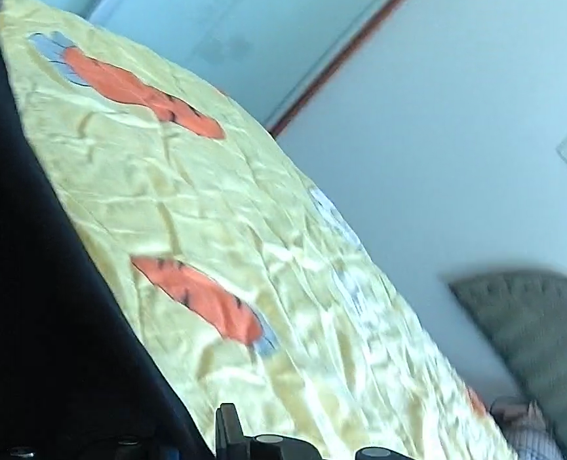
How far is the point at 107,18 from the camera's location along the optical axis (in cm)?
91.6

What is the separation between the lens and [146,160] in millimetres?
347

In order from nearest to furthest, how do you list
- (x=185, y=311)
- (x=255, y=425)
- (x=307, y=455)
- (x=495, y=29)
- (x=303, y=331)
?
1. (x=307, y=455)
2. (x=255, y=425)
3. (x=185, y=311)
4. (x=303, y=331)
5. (x=495, y=29)

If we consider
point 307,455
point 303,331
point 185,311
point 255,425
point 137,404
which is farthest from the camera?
point 303,331

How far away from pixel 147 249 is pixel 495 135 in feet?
4.18

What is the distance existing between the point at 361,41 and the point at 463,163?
19.86 inches

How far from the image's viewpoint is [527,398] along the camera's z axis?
1136mm

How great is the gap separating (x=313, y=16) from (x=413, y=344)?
1.08m

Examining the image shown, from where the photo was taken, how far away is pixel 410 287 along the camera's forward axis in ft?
4.48

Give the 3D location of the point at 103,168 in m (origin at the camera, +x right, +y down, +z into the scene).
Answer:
(-0.112, -0.041, 0.296)

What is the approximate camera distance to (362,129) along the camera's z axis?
4.883 feet

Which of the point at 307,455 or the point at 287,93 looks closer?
the point at 307,455

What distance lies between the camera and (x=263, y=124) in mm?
1577

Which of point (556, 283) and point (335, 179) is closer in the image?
point (556, 283)

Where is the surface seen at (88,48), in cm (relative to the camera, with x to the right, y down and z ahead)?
(-18.8, -19.1, 44.7)

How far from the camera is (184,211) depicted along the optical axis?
1.092 feet

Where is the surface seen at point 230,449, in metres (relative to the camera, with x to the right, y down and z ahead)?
(-0.010, 0.046, 0.095)

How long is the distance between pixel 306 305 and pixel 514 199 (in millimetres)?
1101

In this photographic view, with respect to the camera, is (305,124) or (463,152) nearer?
(463,152)

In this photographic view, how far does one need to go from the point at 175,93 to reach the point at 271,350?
14.30 inches

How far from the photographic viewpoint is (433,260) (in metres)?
1.34

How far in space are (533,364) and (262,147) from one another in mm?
961

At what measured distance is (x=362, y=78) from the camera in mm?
1501
